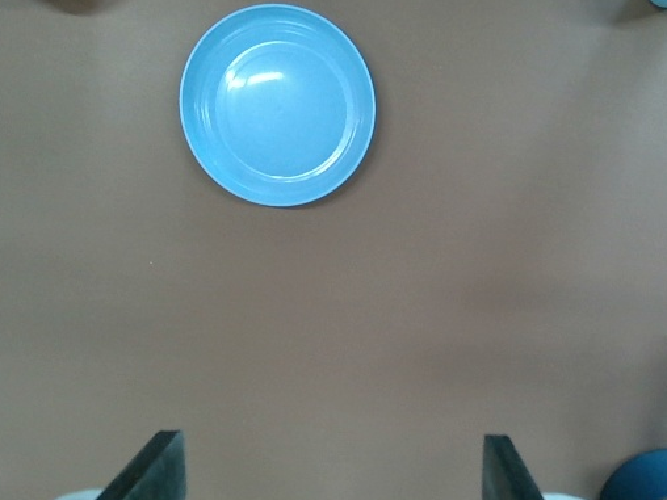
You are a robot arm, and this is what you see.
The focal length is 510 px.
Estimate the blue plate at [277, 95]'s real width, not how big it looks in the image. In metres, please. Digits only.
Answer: 0.200
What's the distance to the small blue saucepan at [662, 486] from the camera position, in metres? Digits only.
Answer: 0.569
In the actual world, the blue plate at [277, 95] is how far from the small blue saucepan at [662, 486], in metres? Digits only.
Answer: 0.607
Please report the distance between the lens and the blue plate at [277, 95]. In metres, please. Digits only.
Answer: 0.531
